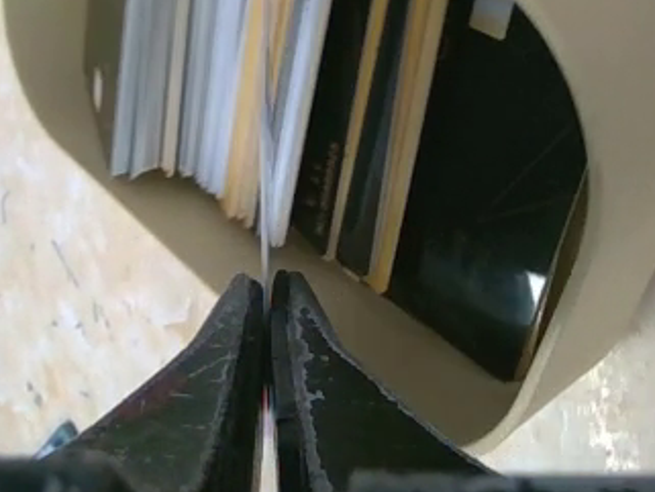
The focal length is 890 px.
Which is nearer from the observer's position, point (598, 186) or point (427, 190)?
point (598, 186)

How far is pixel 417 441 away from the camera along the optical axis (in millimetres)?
83

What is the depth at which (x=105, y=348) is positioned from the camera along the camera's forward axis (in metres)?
0.36

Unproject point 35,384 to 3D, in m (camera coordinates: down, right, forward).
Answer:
(0.068, -0.144, 0.435)

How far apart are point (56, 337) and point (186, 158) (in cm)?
20.7

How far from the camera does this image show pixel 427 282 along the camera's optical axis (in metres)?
0.20

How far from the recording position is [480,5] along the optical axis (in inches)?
6.46

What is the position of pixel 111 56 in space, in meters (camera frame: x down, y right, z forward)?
(-0.049, -0.056, 0.223)

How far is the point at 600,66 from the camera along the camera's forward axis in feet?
0.42

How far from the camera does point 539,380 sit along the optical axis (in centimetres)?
15.1

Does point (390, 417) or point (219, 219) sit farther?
point (219, 219)

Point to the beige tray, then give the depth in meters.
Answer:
[635, 62], 0.134 meters

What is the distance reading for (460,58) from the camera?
171 mm

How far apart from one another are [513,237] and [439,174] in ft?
0.07

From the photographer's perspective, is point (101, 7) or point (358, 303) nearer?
point (358, 303)

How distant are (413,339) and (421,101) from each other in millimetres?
53

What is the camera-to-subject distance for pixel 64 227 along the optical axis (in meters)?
0.36
